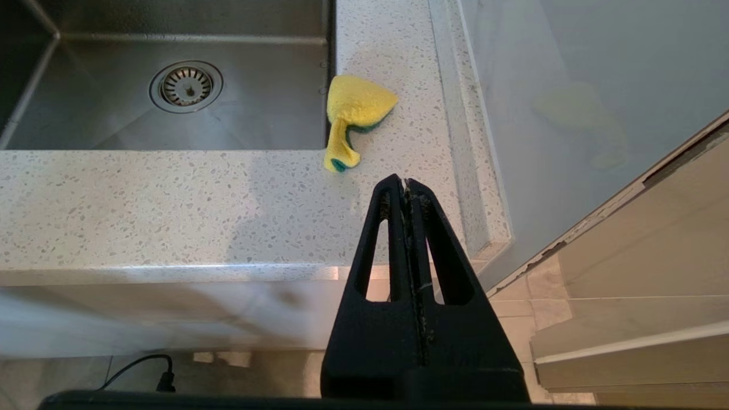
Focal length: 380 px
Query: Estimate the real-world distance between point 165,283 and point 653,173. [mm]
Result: 270 mm.
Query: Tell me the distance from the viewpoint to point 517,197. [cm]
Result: 20.6 cm.
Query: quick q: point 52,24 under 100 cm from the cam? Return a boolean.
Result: True
